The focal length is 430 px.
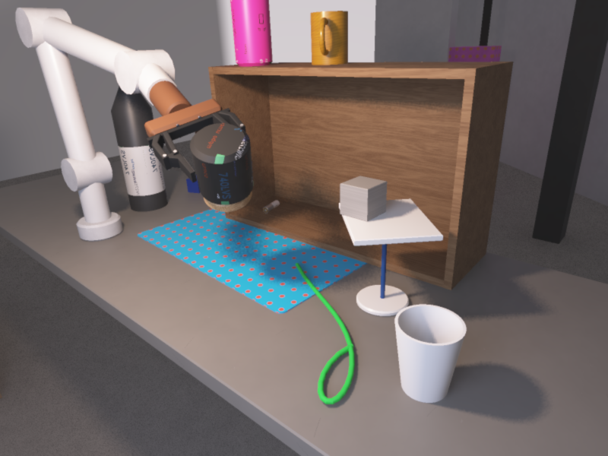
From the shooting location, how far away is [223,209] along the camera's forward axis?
1.952ft

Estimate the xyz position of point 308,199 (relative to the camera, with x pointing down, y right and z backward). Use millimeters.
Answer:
(-66, 10, -1003)

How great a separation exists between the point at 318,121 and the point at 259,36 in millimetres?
205

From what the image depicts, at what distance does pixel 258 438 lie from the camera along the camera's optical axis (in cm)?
140.7

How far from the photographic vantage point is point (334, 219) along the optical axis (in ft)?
2.991

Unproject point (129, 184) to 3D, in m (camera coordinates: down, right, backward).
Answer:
(-0.102, -0.409, -1.019)

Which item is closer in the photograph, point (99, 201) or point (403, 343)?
point (403, 343)

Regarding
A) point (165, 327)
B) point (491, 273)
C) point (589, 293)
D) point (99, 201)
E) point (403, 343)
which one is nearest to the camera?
point (403, 343)

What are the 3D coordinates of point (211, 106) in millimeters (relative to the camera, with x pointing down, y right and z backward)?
(-179, -136, -642)

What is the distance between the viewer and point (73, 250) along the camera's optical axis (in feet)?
2.794

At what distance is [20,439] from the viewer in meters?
1.436

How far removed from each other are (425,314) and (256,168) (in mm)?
613

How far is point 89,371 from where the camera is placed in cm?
173.0

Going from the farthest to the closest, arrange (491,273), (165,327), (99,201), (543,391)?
(99,201) > (491,273) > (165,327) > (543,391)

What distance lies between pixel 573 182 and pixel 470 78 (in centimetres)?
235.8

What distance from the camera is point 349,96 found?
844 mm

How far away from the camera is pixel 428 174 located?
79.0cm

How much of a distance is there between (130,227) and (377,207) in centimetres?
60.0

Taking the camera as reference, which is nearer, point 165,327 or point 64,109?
point 165,327

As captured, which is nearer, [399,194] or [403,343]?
[403,343]

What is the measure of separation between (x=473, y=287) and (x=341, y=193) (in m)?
0.265

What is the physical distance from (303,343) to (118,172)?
1054 mm

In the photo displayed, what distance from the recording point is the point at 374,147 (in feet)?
2.770
